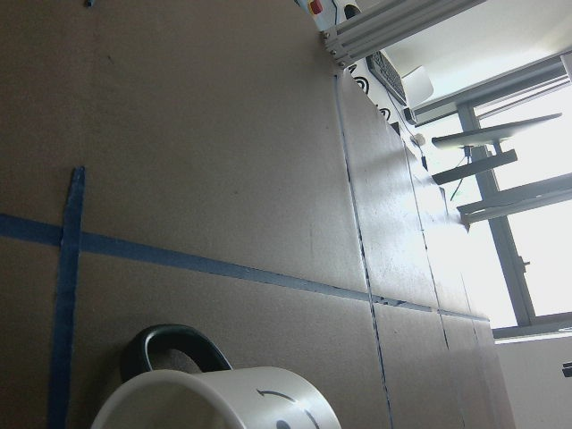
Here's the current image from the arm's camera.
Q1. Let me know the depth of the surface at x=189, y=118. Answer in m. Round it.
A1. 0.31 m

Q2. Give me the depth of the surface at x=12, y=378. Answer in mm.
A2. 164 mm

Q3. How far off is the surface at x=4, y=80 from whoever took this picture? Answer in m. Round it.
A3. 0.19 m

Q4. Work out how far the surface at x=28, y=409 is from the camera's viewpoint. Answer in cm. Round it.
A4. 17 cm

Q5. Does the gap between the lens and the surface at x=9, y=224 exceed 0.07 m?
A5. yes

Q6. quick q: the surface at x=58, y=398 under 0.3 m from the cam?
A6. yes

